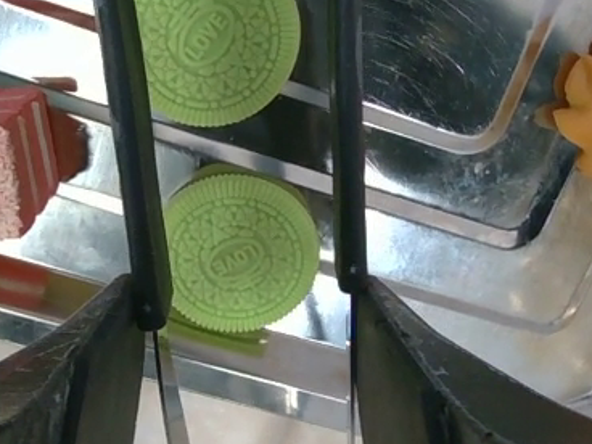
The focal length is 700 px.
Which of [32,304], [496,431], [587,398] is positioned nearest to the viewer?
[496,431]

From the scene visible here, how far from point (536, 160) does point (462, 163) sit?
0.067 feet

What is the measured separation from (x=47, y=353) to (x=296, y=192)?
0.098 metres

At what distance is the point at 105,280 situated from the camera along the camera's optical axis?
191mm

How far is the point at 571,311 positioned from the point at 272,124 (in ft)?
0.344

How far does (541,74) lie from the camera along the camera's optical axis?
183mm

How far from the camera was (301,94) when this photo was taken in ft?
0.588

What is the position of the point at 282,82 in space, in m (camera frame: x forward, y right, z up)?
(0.169, -0.004, 0.034)

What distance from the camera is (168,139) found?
18.0cm

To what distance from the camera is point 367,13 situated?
0.570ft

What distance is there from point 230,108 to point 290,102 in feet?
0.058

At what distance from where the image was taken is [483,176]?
192 mm

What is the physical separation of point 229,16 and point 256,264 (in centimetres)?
6.4

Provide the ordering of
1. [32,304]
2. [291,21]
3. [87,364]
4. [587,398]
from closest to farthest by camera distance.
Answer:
[87,364]
[291,21]
[32,304]
[587,398]

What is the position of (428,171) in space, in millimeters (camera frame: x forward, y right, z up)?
(190, 36, 14)

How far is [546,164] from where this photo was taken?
0.192m

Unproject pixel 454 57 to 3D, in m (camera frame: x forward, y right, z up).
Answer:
(0.179, 0.041, 0.043)

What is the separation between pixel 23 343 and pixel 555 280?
0.150 meters

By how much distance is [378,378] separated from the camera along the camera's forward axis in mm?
116

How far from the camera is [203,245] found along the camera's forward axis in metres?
0.181

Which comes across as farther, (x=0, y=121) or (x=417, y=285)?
(x=417, y=285)

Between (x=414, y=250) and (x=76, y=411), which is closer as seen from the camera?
(x=76, y=411)

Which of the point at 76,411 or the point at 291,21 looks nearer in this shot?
the point at 76,411
